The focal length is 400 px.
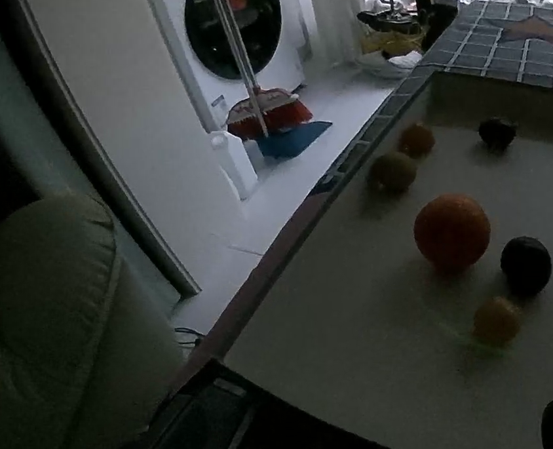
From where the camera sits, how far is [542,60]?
1.171ft

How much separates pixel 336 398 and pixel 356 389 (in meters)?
0.010

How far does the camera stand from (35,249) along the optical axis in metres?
0.513

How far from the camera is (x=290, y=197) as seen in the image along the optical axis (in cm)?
122.9

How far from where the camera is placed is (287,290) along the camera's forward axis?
0.661 ft

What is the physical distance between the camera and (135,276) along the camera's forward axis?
23.14 inches

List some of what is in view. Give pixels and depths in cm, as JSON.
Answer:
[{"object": "white tray", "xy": [362, 379], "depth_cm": 17.2}, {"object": "red broom", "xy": [264, 110], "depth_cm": 127.5}, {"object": "large orange", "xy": [453, 233], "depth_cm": 18.1}, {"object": "dark plum", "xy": [526, 265], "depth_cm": 16.3}, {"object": "small yellow fruit", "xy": [496, 320], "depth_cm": 15.2}, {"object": "pale sofa cushion", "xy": [41, 307], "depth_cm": 46.0}]

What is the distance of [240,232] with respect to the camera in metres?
1.179

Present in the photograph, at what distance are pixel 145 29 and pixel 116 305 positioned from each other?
1.944 feet

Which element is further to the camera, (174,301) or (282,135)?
(282,135)

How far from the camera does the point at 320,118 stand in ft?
5.016

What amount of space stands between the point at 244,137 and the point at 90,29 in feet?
2.408

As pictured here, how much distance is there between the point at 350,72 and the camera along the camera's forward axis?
1783 mm

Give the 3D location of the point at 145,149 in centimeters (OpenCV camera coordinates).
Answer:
(-29.8, -17.0, 86.5)

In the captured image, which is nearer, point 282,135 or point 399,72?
point 282,135

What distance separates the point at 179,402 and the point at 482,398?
12.6 centimetres

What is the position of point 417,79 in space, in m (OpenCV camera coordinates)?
(0.135, -0.152, 0.378)

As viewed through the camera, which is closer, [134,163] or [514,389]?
[514,389]
